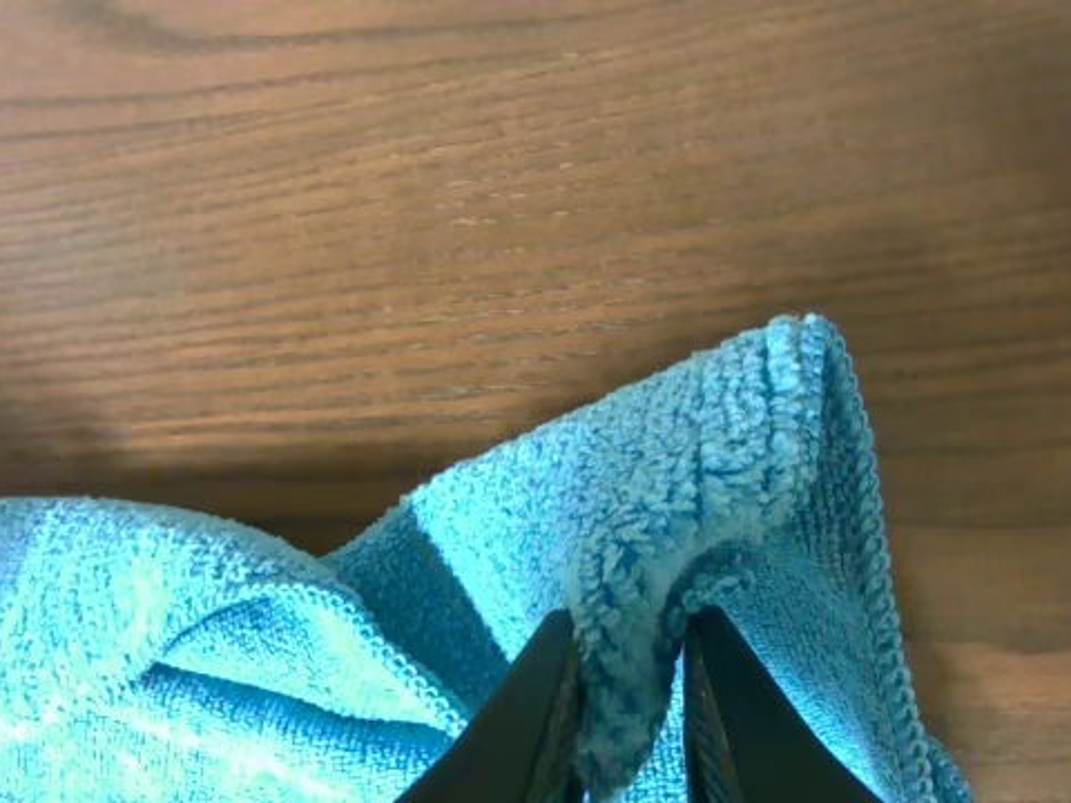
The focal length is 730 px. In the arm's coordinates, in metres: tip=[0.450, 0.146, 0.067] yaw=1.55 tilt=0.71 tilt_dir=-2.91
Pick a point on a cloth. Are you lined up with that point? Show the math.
Cloth: pixel (168, 659)
Spot straight below the gripper: (623, 664)
Offset right in the image: about -0.116 m
Offset up in the image: about -0.007 m
Image right, in the arm's axes = (cos(yaw), sin(yaw)) = (cos(1.55), sin(1.55)) = (0.021, 1.000)
Image up, in the arm's axes = (-sin(yaw), cos(yaw)) = (-1.000, 0.021)
Move = offset right * image right + offset up * image up = -0.116 * (0.021, 1.000) + (-0.007) * (-1.000, 0.021) = (0.005, -0.116) m
Target = tip + move = (0.450, 0.146) + (0.005, -0.116) = (0.455, 0.030) m
Distance to move = sqrt(0.005^2 + (-0.116)^2) = 0.116 m
Lined up (within 0.02 m)? 0.116 >= 0.02, so no
